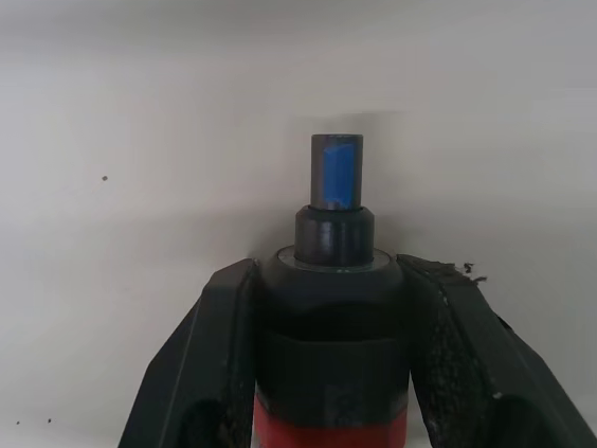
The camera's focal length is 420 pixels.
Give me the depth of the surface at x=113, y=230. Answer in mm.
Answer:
103 millimeters
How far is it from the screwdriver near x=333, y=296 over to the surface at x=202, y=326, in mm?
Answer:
26 millimeters
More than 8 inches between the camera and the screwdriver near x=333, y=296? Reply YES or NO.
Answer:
NO
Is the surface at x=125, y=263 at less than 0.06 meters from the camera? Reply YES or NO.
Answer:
NO
